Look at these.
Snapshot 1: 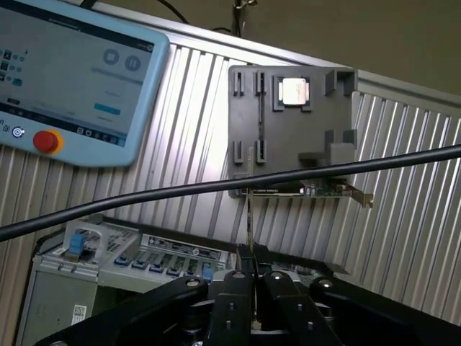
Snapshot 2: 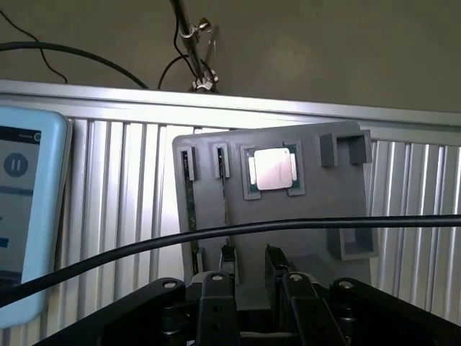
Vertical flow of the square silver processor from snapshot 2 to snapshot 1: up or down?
up
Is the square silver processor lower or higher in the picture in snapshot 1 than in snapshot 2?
higher
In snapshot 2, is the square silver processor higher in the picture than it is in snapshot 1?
no
